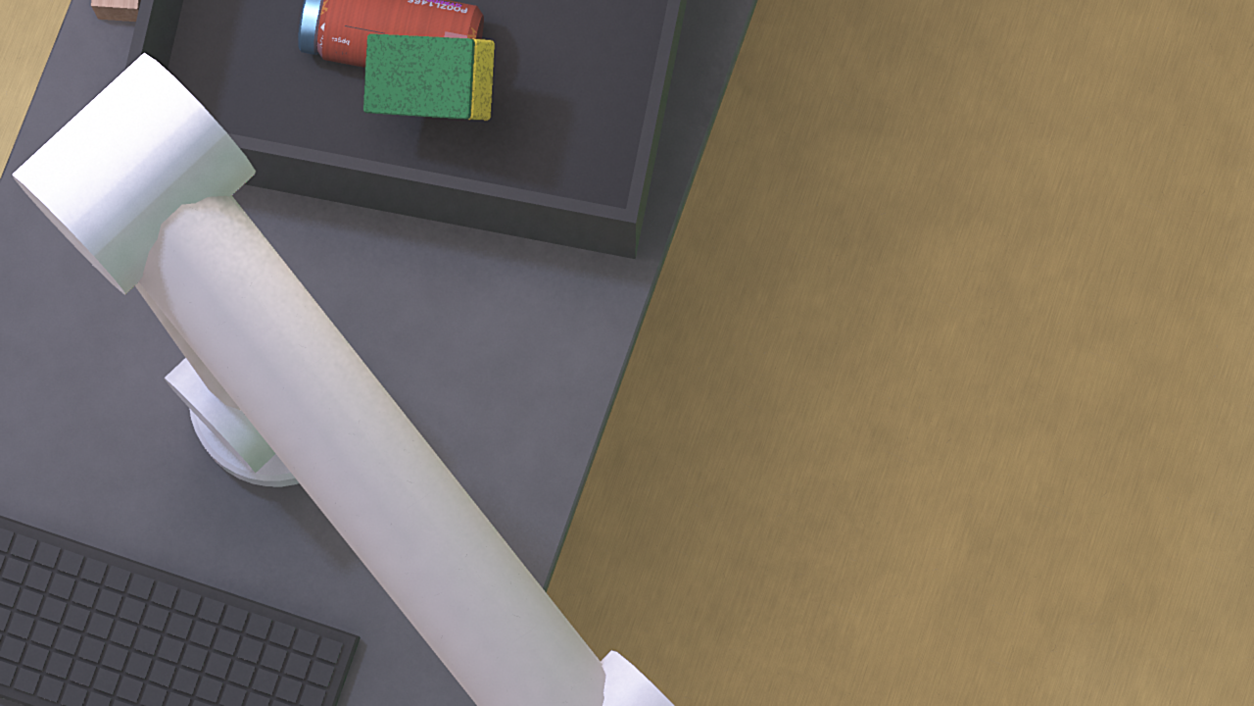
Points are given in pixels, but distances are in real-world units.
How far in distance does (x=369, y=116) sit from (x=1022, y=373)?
0.89m

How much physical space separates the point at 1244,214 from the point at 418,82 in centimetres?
108.1

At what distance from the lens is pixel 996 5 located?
342.7cm

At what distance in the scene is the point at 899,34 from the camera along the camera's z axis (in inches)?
134.69

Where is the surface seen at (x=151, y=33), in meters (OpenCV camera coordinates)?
(-0.362, -0.242, 2.635)

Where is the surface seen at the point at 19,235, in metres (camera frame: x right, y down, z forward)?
(-0.475, -0.091, 2.706)

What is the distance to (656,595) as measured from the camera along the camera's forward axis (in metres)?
3.31

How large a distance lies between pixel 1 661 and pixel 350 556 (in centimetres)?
27.5

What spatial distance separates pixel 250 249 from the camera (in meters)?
2.07

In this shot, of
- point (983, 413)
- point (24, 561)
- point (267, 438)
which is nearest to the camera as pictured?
point (267, 438)

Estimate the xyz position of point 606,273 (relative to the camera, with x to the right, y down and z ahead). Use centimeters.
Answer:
(-1.6, -6.2, 270.0)

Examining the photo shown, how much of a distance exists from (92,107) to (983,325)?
146.4 centimetres

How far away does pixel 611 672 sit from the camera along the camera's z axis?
2.13 meters

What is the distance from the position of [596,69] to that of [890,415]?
73.3 cm

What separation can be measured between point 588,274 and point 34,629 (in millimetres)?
504

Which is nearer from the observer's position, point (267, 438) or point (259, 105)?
point (267, 438)

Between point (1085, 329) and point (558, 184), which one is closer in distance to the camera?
point (558, 184)

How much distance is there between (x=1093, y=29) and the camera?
11.227ft

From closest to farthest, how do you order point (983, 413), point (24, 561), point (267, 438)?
point (267, 438) < point (24, 561) < point (983, 413)

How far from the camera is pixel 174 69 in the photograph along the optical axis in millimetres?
2729

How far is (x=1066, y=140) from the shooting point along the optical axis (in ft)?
11.15

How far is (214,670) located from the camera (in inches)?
103.22

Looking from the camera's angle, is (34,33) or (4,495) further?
(34,33)
